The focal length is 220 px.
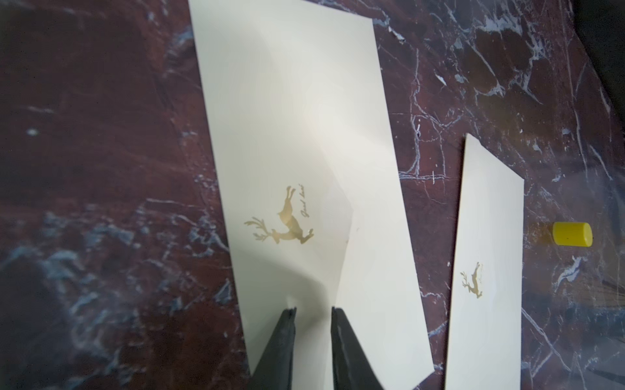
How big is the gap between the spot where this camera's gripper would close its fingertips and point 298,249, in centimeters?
2.9

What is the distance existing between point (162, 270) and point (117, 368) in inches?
1.22

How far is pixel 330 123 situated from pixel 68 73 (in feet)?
0.348

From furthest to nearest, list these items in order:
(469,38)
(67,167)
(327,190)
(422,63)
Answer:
(469,38), (422,63), (327,190), (67,167)

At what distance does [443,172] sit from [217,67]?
16.5 centimetres

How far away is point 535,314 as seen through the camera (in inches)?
8.61

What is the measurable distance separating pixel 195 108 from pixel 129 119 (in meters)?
0.023

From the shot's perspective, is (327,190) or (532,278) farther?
(532,278)

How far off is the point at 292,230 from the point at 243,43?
3.43 inches

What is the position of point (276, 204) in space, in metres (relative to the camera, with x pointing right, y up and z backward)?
(-0.017, -0.005, -0.105)

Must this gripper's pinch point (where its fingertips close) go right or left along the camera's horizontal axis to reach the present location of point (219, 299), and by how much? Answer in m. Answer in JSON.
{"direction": "left", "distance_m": 0.038}

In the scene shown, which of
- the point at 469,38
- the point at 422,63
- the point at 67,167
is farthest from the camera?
the point at 469,38

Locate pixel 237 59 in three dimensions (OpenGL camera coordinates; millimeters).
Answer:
(-35, 59, -102)

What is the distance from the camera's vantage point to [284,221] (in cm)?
10.6

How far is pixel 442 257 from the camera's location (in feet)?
0.519

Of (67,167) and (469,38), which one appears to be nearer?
(67,167)

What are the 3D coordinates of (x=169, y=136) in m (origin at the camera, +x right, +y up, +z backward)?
(-0.057, 0.022, -0.087)

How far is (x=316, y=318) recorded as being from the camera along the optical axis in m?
0.108

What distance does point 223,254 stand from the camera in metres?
0.092

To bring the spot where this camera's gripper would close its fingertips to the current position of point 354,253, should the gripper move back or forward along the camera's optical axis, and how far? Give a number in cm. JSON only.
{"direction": "forward", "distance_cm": 2.7}

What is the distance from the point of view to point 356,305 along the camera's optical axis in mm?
120

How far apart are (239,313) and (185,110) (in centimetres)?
8.3

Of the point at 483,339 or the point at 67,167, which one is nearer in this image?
the point at 67,167

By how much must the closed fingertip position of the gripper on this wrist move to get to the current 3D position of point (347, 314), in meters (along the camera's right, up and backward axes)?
(0.019, -0.010, -0.022)

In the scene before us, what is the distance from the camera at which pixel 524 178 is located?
23.5 cm

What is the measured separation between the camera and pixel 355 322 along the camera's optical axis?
119mm

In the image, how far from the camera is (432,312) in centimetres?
14.8
